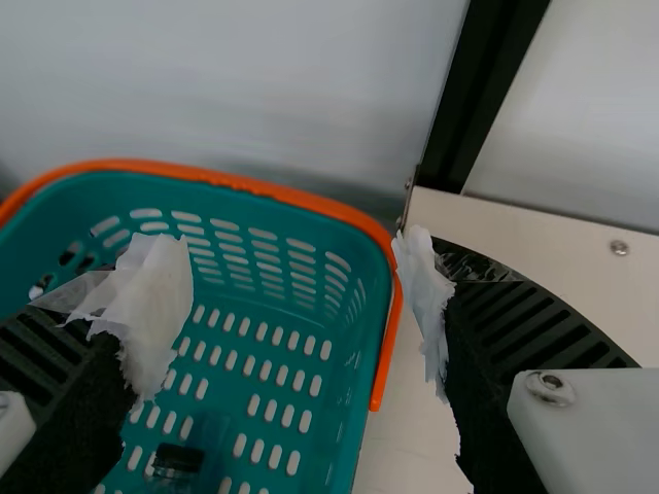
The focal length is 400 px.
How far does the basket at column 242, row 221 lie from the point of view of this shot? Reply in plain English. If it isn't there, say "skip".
The distance from the camera to the basket at column 242, row 221 is 30.5 cm.
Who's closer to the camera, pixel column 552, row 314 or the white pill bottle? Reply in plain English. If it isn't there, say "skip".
skip
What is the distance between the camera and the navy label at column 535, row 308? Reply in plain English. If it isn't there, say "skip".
skip
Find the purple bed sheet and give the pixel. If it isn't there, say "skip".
skip
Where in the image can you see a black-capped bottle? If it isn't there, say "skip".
column 177, row 462
